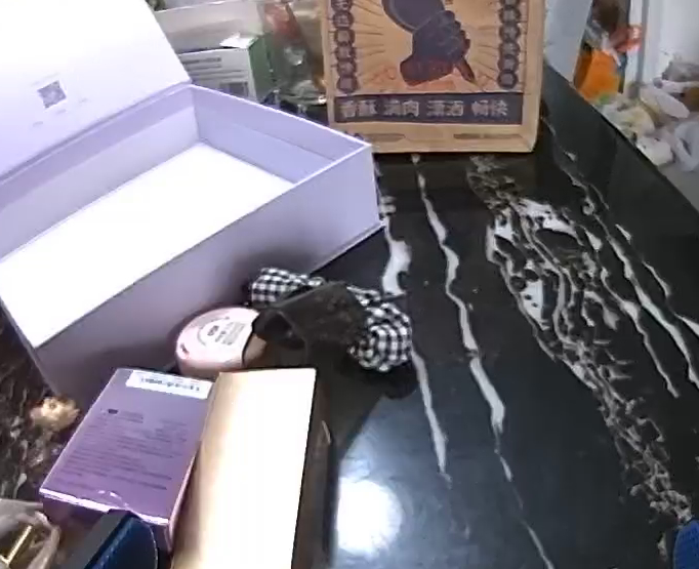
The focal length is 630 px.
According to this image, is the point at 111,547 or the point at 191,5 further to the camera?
the point at 191,5

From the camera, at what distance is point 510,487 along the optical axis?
24.7cm

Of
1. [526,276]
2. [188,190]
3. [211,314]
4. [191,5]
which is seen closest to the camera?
[211,314]

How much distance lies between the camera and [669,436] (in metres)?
0.252

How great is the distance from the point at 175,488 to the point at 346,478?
0.080 metres

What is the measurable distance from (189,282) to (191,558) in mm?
153

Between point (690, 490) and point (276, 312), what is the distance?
0.641 feet

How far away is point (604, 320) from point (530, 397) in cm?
6.9

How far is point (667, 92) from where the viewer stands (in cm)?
193.7

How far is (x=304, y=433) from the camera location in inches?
9.34

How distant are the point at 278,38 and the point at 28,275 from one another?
0.316 metres

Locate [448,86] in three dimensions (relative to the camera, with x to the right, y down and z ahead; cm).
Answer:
(6.9, -14.3, 43.5)

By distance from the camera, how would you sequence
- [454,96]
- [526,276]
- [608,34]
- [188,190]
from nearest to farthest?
[526,276] → [454,96] → [188,190] → [608,34]

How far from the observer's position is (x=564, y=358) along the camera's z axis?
11.73 inches

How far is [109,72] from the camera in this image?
47.4 centimetres

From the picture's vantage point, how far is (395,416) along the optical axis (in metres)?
0.286

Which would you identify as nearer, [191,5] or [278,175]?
[278,175]

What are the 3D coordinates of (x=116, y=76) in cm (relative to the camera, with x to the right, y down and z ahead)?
(-19.4, -17.2, 47.8)

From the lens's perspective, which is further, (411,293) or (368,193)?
(368,193)

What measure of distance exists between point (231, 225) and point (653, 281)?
237mm

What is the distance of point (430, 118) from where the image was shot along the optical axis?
45.1 centimetres

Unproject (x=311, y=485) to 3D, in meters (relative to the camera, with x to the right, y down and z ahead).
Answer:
(-0.015, 0.076, 0.231)

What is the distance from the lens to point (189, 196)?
46.5 centimetres
